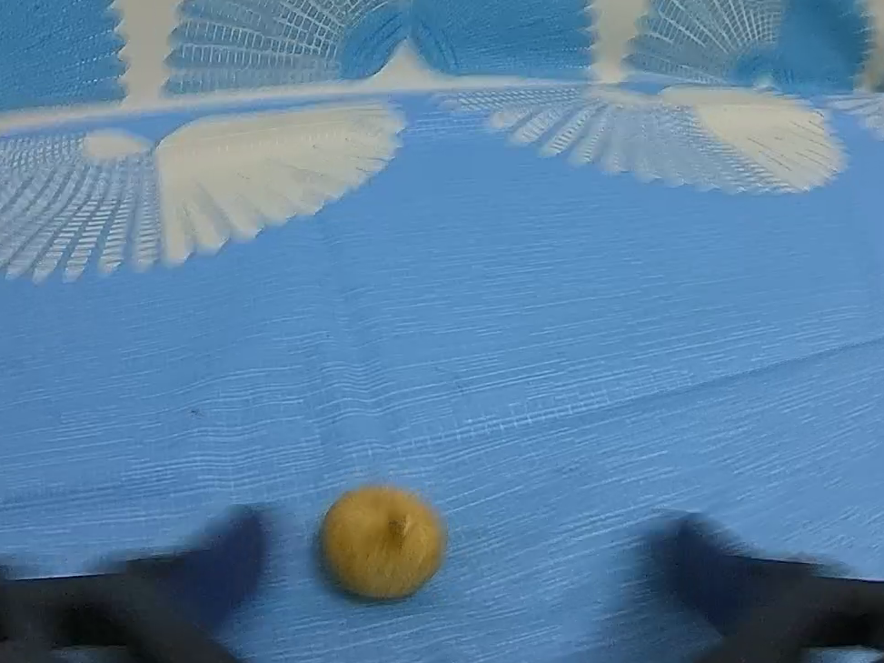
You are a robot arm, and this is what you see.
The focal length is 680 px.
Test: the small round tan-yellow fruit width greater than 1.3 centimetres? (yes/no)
Yes.
